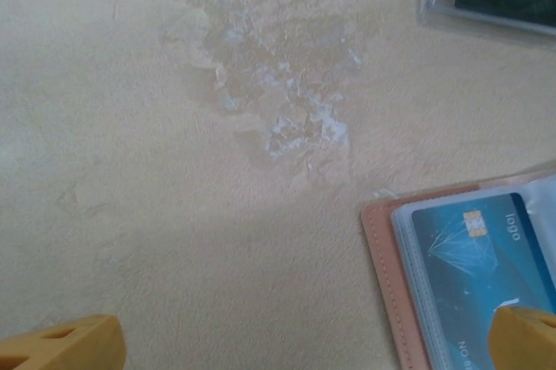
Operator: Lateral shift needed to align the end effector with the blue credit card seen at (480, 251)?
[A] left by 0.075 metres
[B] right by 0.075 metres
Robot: B
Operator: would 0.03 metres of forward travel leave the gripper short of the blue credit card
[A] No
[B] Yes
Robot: B
